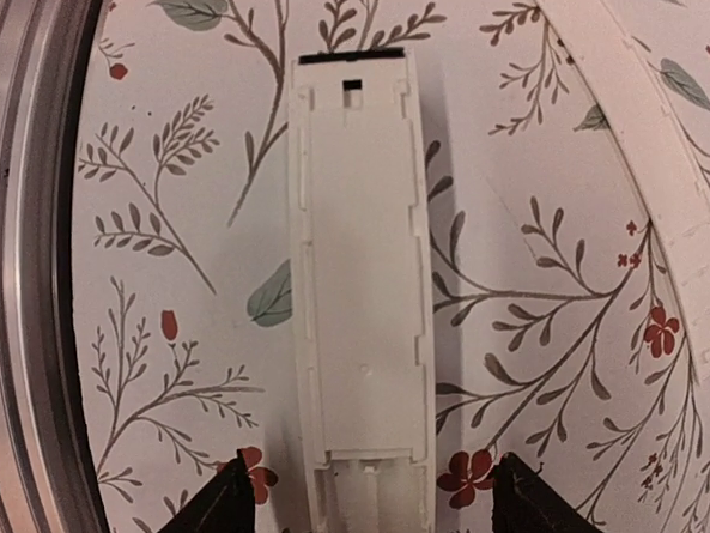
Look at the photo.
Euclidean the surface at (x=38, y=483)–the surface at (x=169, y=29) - 0.171 m
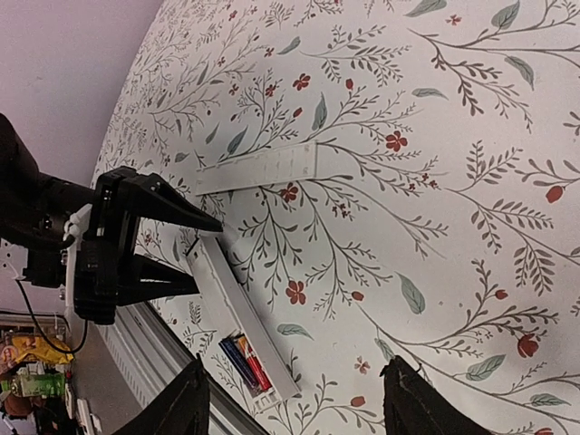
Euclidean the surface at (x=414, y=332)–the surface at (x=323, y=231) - 0.090 m
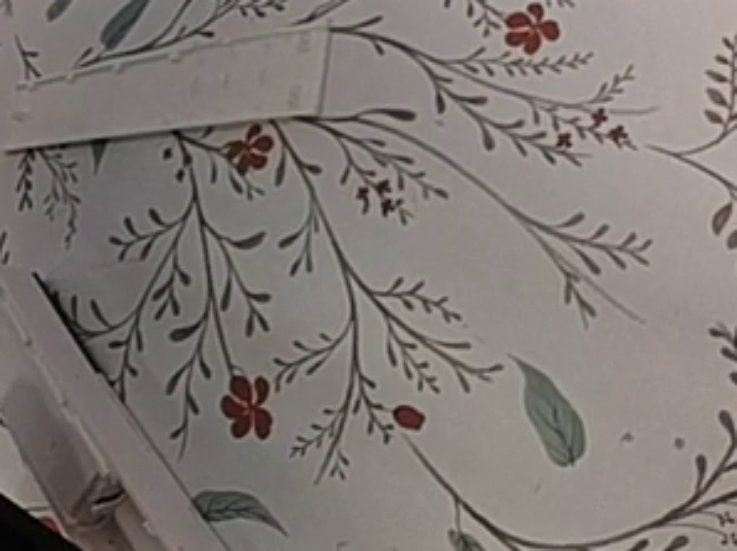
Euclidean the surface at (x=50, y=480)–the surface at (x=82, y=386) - 0.030 m
